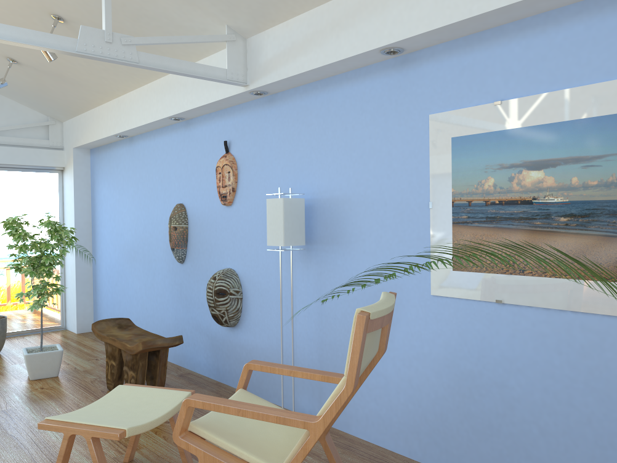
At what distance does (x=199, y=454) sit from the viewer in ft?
7.13

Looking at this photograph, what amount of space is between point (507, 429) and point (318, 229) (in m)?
1.59

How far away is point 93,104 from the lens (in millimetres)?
5782

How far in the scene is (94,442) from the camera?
2.36 m

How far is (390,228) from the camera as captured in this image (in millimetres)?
3054

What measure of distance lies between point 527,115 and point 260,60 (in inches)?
73.1

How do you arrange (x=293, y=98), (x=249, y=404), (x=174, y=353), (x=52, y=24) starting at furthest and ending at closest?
(x=174, y=353) → (x=52, y=24) → (x=293, y=98) → (x=249, y=404)

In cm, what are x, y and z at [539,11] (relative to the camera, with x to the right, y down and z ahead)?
(100, -95, 236)

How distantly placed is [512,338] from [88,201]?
5.48m

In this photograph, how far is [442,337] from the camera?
281cm

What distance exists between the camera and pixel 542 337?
241cm

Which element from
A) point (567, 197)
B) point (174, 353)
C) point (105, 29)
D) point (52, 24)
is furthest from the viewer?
point (174, 353)

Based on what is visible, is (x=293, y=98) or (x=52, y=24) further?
(x=52, y=24)

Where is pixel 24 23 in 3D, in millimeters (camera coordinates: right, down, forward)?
(-2281, -1671, 4391)

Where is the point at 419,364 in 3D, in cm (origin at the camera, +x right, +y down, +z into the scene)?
(59, 71, 293)

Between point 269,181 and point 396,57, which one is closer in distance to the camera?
point 396,57

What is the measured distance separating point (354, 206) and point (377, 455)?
4.64 feet

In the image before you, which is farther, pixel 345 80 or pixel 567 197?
pixel 345 80

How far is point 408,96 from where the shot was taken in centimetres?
294

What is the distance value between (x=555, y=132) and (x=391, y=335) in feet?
4.53

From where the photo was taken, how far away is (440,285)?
9.19ft

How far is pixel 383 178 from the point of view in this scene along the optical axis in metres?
3.08

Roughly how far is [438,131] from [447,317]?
95cm
